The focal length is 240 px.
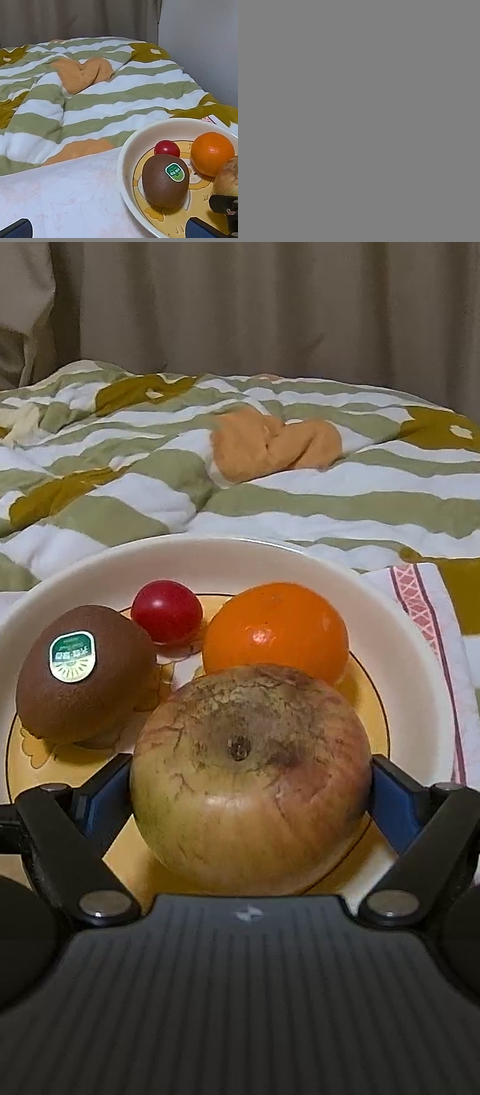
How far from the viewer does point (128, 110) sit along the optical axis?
27.90 inches

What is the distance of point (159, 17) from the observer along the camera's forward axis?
4.148 ft

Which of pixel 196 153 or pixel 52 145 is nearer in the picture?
pixel 196 153

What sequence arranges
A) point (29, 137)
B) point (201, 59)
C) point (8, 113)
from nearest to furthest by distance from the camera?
1. point (29, 137)
2. point (8, 113)
3. point (201, 59)

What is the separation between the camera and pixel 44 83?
733 millimetres

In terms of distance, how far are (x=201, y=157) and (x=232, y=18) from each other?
766 millimetres

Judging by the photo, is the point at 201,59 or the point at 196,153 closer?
the point at 196,153

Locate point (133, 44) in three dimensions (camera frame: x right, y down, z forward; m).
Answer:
(0.067, -0.348, 1.103)

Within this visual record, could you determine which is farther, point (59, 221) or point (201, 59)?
point (201, 59)

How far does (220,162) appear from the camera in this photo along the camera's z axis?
0.896 ft

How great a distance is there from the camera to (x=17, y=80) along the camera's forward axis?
82.3 centimetres

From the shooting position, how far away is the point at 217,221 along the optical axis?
239 mm

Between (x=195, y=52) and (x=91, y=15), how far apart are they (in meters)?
0.621

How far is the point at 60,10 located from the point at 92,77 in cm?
62.3

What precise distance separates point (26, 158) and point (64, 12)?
0.983 m

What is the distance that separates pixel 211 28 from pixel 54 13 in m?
0.791

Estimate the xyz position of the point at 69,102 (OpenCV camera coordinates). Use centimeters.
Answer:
(-15.4, -5.4, 75.8)

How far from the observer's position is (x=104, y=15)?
4.421ft

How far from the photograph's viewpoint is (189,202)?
26.1 cm

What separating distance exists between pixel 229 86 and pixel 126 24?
0.758 meters

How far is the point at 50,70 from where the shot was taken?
0.811 meters

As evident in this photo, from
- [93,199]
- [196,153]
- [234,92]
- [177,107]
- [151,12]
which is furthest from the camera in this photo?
[151,12]

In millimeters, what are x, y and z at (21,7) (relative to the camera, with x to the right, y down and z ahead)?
(-497, -616, 1131)
